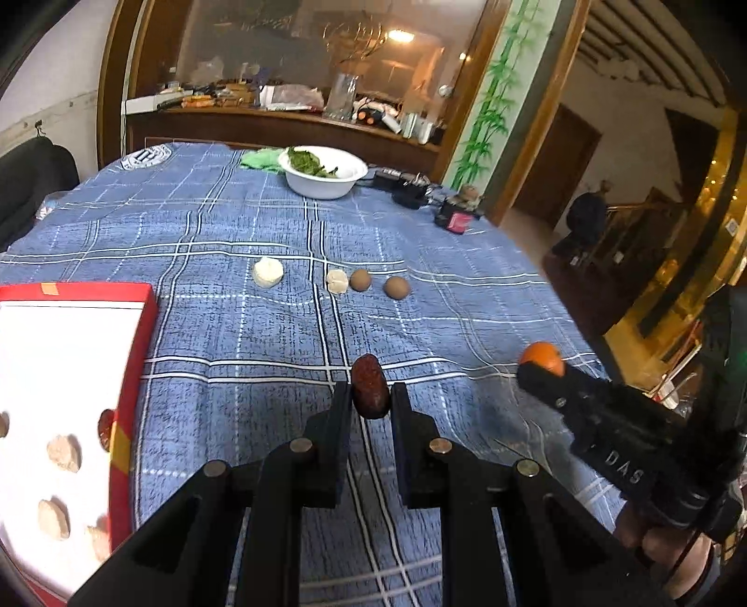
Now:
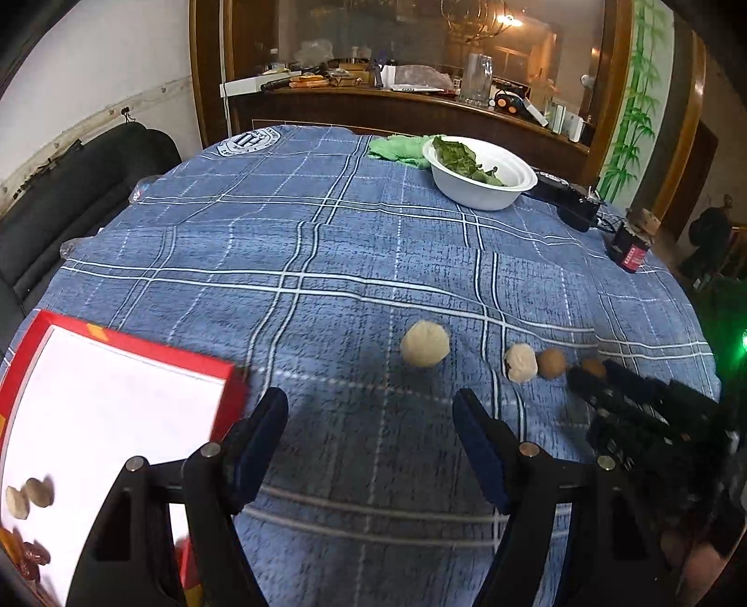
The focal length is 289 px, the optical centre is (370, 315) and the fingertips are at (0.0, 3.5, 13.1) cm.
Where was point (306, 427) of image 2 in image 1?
[195, 323]
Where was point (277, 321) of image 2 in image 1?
[175, 270]
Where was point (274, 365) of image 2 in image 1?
[174, 292]
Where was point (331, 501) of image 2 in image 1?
[212, 361]
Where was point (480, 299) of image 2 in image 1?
[309, 250]
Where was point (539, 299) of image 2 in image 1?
[357, 248]
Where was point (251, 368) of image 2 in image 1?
[160, 296]
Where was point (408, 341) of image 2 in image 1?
[256, 269]
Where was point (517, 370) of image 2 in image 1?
[332, 283]
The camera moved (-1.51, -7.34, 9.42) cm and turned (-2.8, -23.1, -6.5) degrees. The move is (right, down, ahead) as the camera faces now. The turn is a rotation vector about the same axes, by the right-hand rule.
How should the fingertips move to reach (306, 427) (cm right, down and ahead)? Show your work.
Match in image 1: (195, 323)
Lens distortion: too large to triangulate
Depth by eye ~ 13.8 cm
Right of the camera ~ -3.3 cm
Down from the camera ~ 5.7 cm
From the fingertips = (right, down, depth) - fingertips = (-3.3, 5.7, 13.8) - (0.0, 3.5, 13.1) = (-3.3, 2.2, 0.7) cm
Would closing now pinch that exact spot? no
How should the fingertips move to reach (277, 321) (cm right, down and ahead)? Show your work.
Match in image 1: (175, 270)
Lens distortion: too large to triangulate
Depth by eye ~ 18.0 cm
Right of the camera ~ -6.0 cm
Down from the camera ~ 0.3 cm
From the fingertips = (right, down, depth) - fingertips = (-6.0, 0.3, 18.0) - (0.0, 3.5, 13.1) = (-6.0, -3.2, 4.9) cm
Would closing now pinch that exact spot? no
